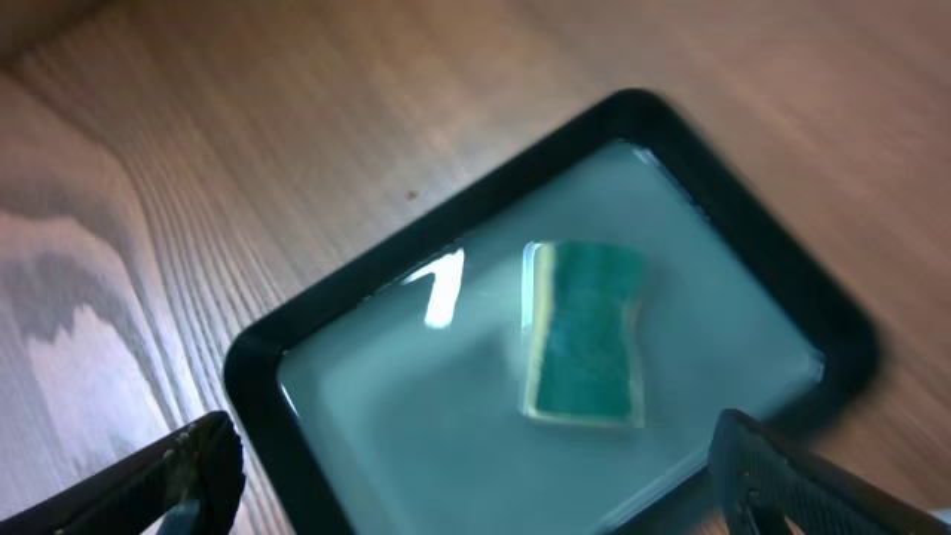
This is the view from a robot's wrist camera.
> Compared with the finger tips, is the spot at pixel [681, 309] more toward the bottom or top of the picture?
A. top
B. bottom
A
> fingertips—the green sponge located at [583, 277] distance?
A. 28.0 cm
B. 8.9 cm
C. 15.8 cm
C
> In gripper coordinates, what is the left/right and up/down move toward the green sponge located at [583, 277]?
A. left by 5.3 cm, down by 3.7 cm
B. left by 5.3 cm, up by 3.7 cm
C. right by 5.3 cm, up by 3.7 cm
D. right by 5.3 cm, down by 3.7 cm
D
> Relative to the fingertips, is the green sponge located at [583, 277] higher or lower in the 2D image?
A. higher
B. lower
A
